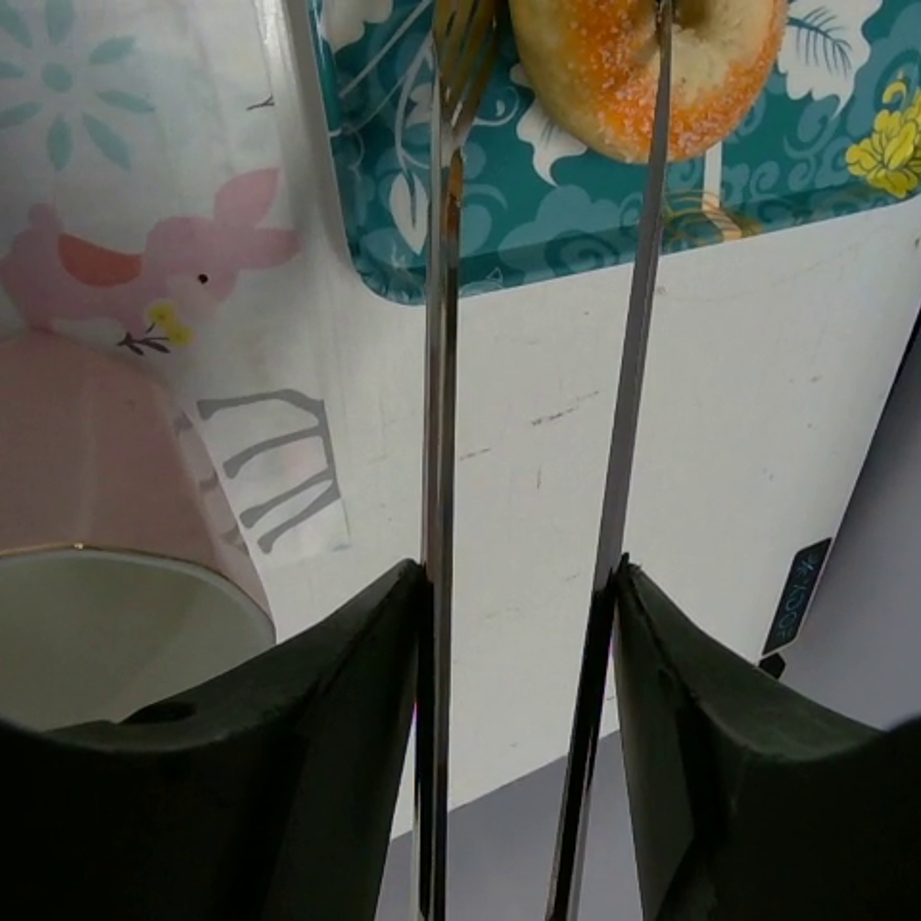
Operator: farther from the fingertips — the doughnut at (590, 52) or the pink mug at (81, 455)?
Robot: doughnut
Operator: which direction should the gripper slide sideways so it gets farther from the teal floral tray at (849, 133)?
Robot: left
Operator: On screen, relative to the teal floral tray at (849, 133), is the pink mug at (81, 455) up or down?
Robot: down
